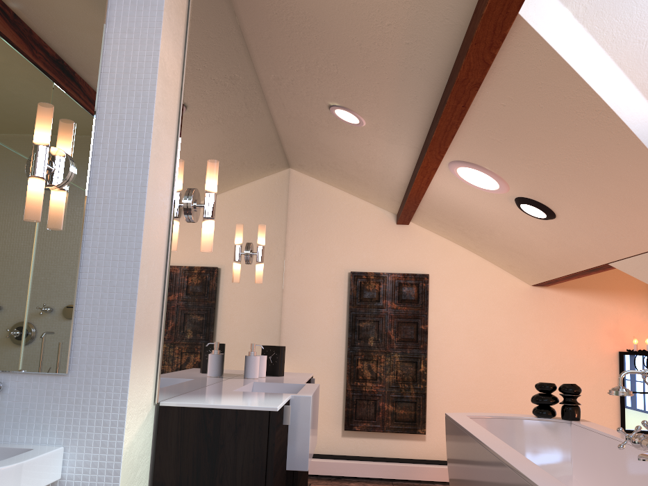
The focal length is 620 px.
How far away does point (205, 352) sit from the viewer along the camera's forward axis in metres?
2.44

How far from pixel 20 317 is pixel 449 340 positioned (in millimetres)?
3880

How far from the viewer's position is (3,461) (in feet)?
4.64

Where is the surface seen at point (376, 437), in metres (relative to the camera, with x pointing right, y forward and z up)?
(0.42, 4.94, -1.58)

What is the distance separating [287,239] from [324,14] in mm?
2870

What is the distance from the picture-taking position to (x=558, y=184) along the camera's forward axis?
9.72 feet

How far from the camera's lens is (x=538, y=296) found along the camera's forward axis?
16.6 feet

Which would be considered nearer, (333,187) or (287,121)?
(287,121)

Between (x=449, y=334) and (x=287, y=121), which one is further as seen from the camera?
(x=449, y=334)

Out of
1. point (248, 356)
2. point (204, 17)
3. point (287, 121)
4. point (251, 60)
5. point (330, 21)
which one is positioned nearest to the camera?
point (204, 17)

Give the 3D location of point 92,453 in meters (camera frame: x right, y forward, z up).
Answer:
(-0.62, 1.62, -0.57)

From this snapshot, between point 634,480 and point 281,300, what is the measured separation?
2968 mm

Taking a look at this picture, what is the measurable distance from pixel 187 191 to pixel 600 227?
7.04 ft

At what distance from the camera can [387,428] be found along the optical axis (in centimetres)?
489

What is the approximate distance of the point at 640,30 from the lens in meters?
2.15

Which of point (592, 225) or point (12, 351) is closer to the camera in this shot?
point (12, 351)

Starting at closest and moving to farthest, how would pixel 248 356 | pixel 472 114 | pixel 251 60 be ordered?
pixel 472 114 < pixel 248 356 < pixel 251 60

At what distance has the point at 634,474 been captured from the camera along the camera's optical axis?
2.73 meters

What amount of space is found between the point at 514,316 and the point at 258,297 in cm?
233

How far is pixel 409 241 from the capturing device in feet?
17.0

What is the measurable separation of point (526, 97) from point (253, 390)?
1.71m

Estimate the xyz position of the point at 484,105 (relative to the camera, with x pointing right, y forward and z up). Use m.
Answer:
(0.67, 2.59, 0.57)

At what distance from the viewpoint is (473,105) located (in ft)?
8.66
